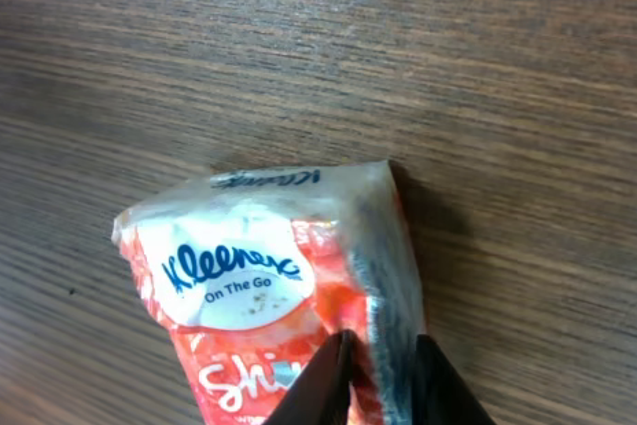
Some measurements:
Query: Where's the orange Kleenex tissue pack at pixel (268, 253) relative to the claw, left or right? Tell me briefly.
Result: Left, I think.
Query: Self-check: in my camera frame, up or down to aim at the orange Kleenex tissue pack? Tell me briefly.
Result: Up from the camera's view.
Query: Estimate the distance from the camera to the orange Kleenex tissue pack. A rough figure will do. Answer in a sentence.
Result: The camera is 3 inches from the orange Kleenex tissue pack.
